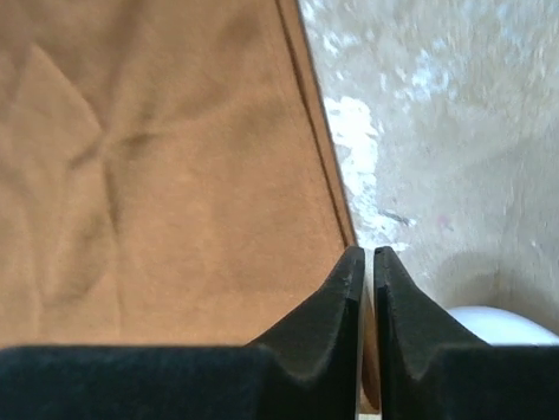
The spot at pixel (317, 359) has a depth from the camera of 0.071 m.
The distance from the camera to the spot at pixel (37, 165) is 0.274 m.
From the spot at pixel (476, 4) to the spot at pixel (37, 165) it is 0.221 m.
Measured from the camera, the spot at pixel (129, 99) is 0.230 m away.
